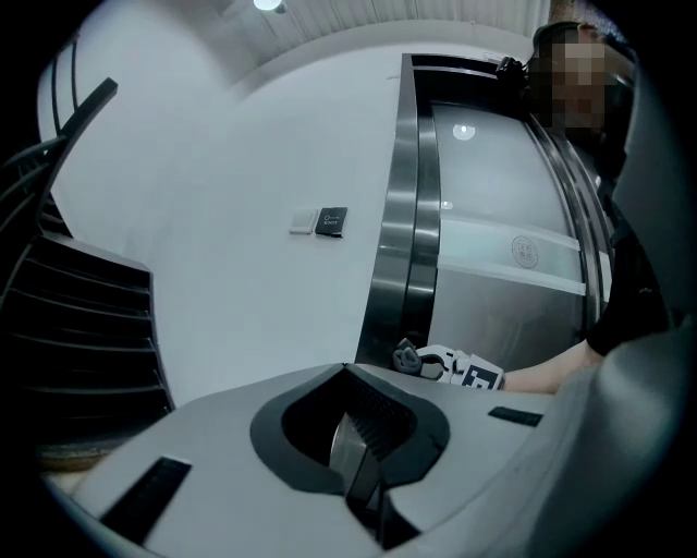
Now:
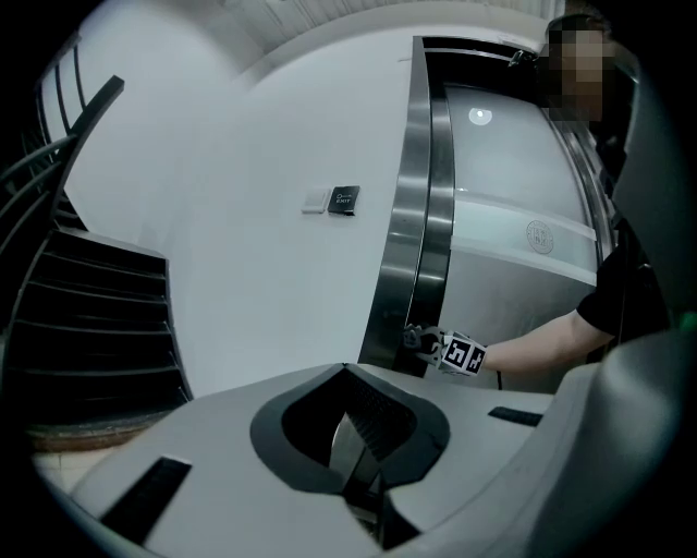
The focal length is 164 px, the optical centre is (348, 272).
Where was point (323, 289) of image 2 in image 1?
[312, 310]
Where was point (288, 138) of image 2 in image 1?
[275, 154]
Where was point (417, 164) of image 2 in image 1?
[405, 178]
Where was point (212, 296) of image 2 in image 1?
[197, 315]
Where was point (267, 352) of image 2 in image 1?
[255, 375]
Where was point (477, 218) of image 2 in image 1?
[462, 235]
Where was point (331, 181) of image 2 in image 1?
[319, 202]
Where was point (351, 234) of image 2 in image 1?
[339, 254]
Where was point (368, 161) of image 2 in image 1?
[356, 180]
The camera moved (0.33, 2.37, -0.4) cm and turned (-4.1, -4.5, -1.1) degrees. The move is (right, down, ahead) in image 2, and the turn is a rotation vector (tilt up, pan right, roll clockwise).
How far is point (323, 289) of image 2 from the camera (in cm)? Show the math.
Same point in image 1: (312, 310)
Lens distortion: small
With the camera's turn undone = (312, 310) rotated by (4.1, 4.5, 1.1) degrees = (325, 297)
Shift in y = 297 − 289 = 8 px, too small to triangulate
Depth ≈ 43.7 cm
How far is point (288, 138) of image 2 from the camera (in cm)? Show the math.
Same point in image 1: (275, 154)
Lens distortion: too large to triangulate
Depth ≈ 67.0 cm
